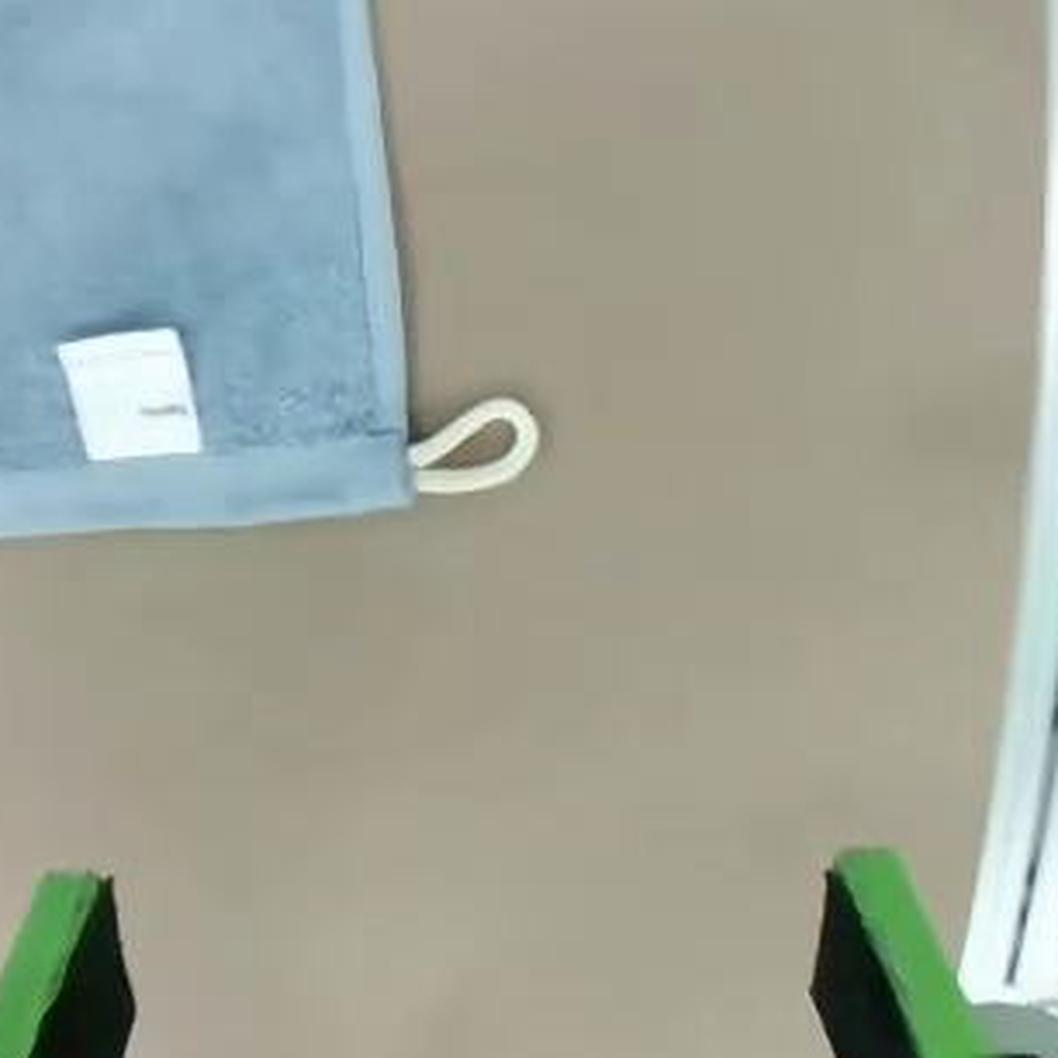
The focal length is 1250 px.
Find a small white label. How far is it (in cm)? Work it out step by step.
Pixel: (122, 378)
Endpoints: (118, 336), (142, 455)
Apparent size = √((142 − 118)² + (455 − 336)²) = 121 px
True size ≈ 3.1 cm
Depth = focal length × true size ÷ apparent size = 1250 × 3.1 ÷ 121 = 32.0 cm
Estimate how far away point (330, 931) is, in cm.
35.5
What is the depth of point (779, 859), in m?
0.339
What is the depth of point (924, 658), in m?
0.317
